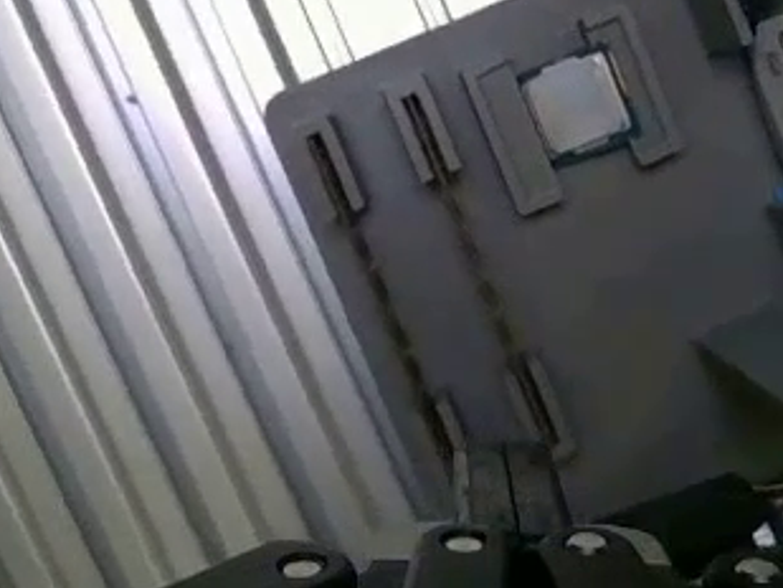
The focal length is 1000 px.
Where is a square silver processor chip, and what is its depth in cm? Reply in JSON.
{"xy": [576, 100], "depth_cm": 36.0}
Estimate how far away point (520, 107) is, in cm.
36.0
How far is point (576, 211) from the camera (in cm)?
37.0
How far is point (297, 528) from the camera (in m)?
0.37
